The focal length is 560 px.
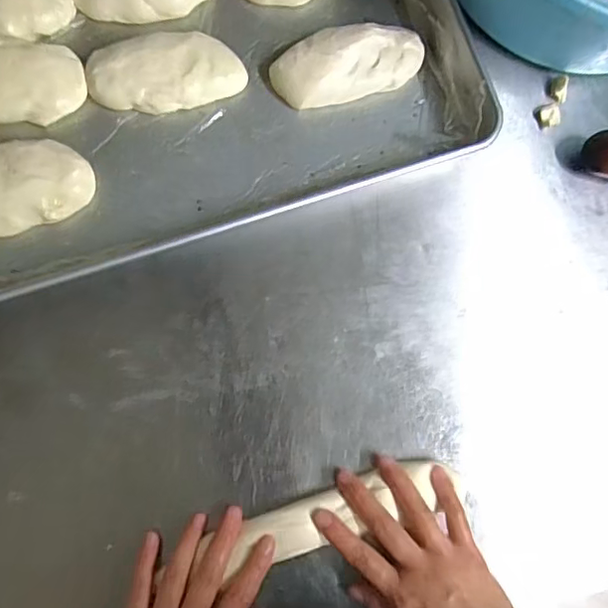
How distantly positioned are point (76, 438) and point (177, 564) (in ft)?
0.434

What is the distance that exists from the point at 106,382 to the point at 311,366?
170 millimetres

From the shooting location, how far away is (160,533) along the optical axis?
1.447 ft

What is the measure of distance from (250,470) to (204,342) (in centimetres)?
11.2

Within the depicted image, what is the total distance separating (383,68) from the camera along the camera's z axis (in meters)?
0.501

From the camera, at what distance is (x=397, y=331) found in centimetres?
48.9

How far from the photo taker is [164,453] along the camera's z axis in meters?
0.459

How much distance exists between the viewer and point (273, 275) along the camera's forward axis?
0.479 meters

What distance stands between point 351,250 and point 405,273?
0.053 meters

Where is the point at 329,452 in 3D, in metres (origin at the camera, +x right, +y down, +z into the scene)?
(0.021, 0.123, 0.464)

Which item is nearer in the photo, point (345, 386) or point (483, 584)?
point (483, 584)

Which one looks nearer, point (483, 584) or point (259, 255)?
point (483, 584)

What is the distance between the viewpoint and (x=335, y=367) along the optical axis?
1.563 feet

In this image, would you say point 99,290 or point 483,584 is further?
point 99,290

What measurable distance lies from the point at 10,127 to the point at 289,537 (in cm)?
41.4

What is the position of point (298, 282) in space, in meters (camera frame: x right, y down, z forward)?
(-0.005, -0.018, 0.481)

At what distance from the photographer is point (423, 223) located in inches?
20.22

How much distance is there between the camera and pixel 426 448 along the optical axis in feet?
1.547

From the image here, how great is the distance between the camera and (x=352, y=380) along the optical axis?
476mm

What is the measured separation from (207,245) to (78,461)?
206 millimetres

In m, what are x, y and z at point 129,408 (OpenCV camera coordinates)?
(-0.144, 0.086, 0.463)
